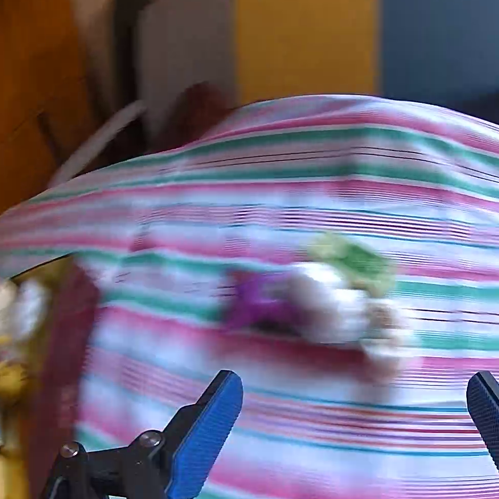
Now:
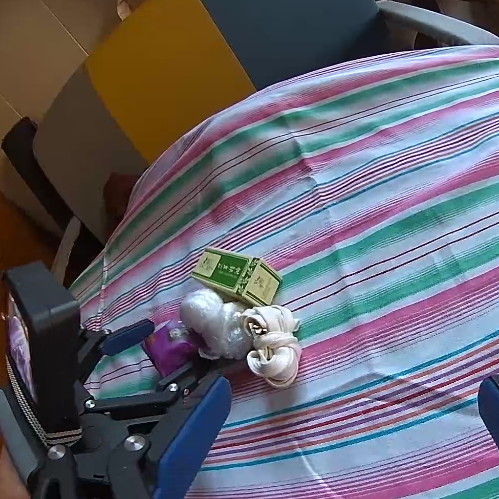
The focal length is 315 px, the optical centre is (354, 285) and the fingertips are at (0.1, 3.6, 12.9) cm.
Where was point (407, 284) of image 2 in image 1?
out of view
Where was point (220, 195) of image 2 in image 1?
[351, 173]
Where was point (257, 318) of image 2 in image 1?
[388, 312]
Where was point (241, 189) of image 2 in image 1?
[373, 179]
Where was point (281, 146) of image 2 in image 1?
[428, 166]
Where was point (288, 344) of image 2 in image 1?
[405, 347]
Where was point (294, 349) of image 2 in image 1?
[406, 353]
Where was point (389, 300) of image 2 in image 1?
[497, 347]
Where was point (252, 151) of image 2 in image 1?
[401, 153]
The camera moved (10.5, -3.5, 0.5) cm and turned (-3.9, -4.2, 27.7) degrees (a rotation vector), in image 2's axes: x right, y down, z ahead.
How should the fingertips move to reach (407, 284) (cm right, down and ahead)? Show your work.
Match in image 1: out of view, so can't triangulate
Depth by eye ≈ 20.7 cm
Right of the camera = (x - centre x) × depth / focal length = (407 - 354) × 20.7 / 315 = 3.5 cm
Down from the camera = (y - centre y) × depth / focal length = (284 - 285) × 20.7 / 315 = -0.1 cm
Offset = (right, down, depth) - fingertips = (3.5, -0.1, 20.7) - (0.1, 3.6, 12.9) = (3.4, -3.7, 7.8) cm
If I closed now, would that point be between the fingertips? no
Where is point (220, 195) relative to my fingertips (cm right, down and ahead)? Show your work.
Match in image 1: (351, 173)
Lens distortion: too large to triangulate
Depth by eye ≈ 30.4 cm
Right of the camera ≈ -14.2 cm
Down from the camera ≈ -9.5 cm
Offset = (right, down, depth) - fingertips = (-14.2, -9.5, 30.4) - (0.1, 3.6, 12.9) = (-14.3, -13.1, 17.5) cm
If I closed now, would that point be between the fingertips? no
